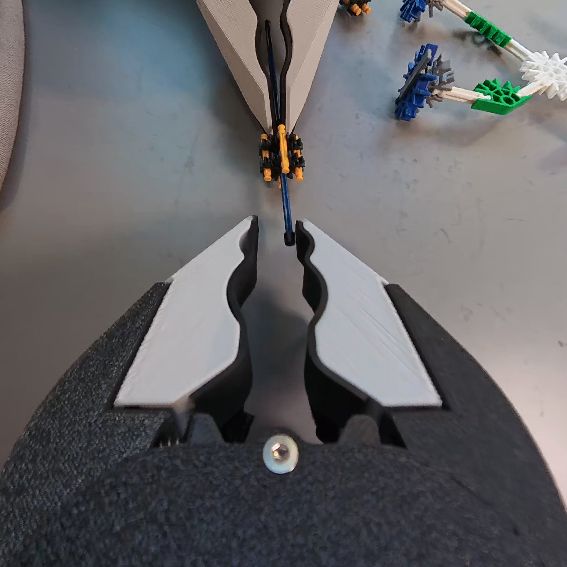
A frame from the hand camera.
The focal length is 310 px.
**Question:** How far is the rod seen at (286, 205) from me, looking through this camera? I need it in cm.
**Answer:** 15.0 centimeters

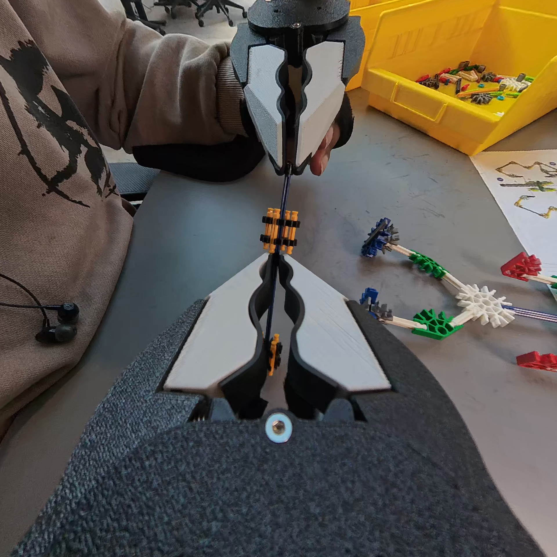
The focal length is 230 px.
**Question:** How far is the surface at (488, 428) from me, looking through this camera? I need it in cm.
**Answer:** 15.3 centimeters

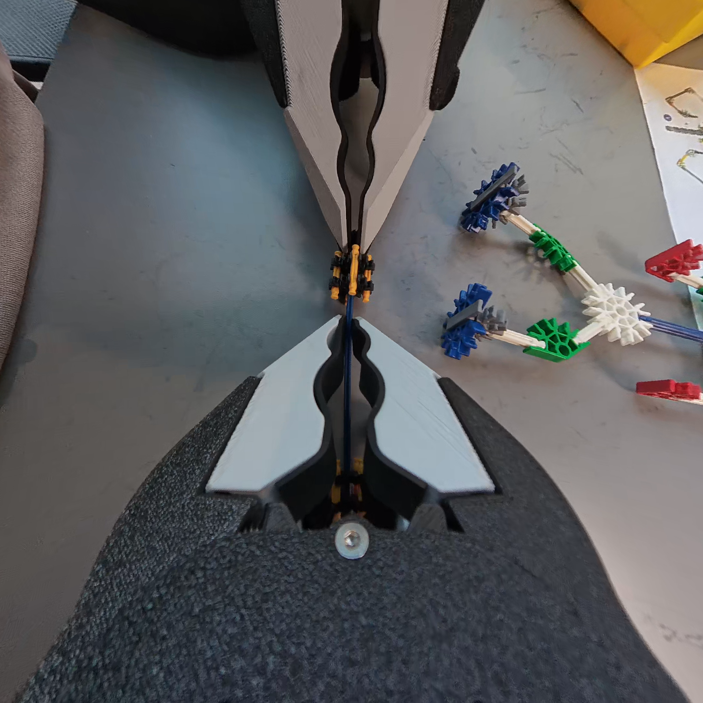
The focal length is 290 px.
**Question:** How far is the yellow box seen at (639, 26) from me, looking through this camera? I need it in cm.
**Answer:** 22.1 centimeters

